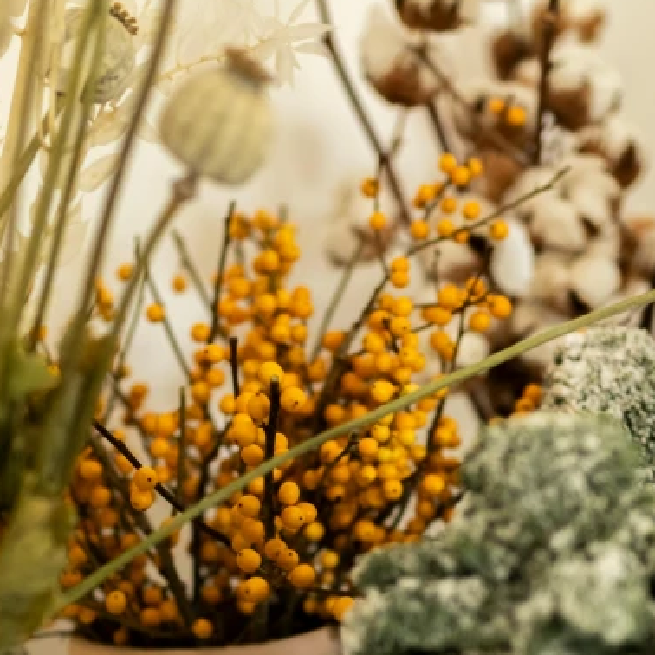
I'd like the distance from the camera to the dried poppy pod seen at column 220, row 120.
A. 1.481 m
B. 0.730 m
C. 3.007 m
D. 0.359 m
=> B. 0.730 m
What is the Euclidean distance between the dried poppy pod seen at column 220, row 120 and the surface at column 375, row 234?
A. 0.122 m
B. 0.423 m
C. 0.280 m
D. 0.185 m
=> B. 0.423 m
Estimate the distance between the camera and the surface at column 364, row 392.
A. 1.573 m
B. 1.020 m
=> B. 1.020 m
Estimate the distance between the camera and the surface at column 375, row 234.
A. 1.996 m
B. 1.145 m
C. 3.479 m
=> B. 1.145 m
